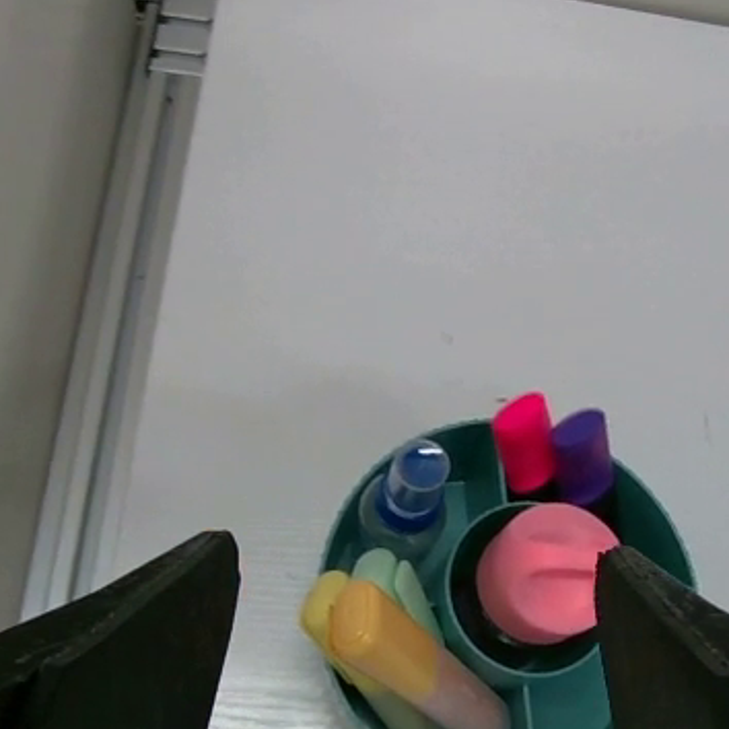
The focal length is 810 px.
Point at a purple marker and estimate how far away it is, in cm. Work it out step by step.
Position in the image: (583, 462)
Opposite edges: (556, 473), (615, 467)
Size in the image = √((615 − 556)² + (473 − 467)²) = 59 px
True size ≈ 2.4 cm
Depth = focal length × true size / size in the image = 810 × 2.4 / 59 = 32.9 cm
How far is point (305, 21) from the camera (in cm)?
51.5
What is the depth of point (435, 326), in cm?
45.0
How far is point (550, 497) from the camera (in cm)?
32.7
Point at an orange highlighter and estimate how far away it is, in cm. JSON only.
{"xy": [377, 641], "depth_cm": 22.0}
